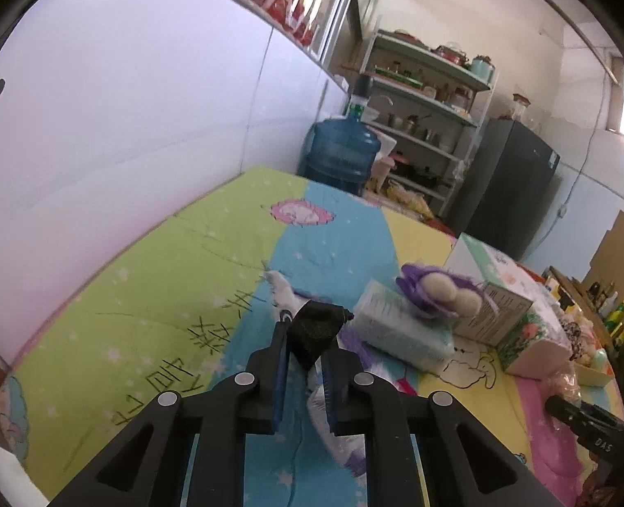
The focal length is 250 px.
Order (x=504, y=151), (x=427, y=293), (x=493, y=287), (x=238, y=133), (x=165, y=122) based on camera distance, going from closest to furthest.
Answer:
(x=427, y=293) → (x=493, y=287) → (x=165, y=122) → (x=238, y=133) → (x=504, y=151)

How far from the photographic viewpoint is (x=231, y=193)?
1.026 feet

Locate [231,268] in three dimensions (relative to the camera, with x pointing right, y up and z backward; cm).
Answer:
(-6.5, -1.2, -19.7)

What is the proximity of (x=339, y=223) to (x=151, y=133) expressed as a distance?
23.9cm

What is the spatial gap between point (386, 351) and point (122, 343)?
17.1 centimetres

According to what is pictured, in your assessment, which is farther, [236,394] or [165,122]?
[165,122]

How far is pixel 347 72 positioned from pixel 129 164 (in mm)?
1964

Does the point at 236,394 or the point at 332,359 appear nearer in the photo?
the point at 236,394

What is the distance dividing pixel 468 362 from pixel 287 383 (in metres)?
0.156

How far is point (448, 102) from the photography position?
1.609 meters

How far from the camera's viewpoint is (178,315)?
146 millimetres

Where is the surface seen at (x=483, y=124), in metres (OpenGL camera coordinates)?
(1.522, 1.168, -1.655)

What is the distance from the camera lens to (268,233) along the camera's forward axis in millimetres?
254

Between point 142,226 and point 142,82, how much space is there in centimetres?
14.5

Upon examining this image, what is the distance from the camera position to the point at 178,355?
0.406ft

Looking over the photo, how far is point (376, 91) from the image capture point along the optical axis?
179.0 cm

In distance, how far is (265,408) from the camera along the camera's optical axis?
62 millimetres

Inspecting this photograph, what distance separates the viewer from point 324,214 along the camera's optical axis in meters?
0.324

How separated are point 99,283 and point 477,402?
306 mm

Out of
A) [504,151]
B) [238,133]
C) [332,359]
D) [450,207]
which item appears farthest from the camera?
[450,207]

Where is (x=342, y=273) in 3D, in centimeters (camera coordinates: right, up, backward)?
(2.8, -1.8, -23.1)

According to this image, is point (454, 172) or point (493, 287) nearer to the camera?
point (493, 287)

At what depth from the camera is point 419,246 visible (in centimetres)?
32.9
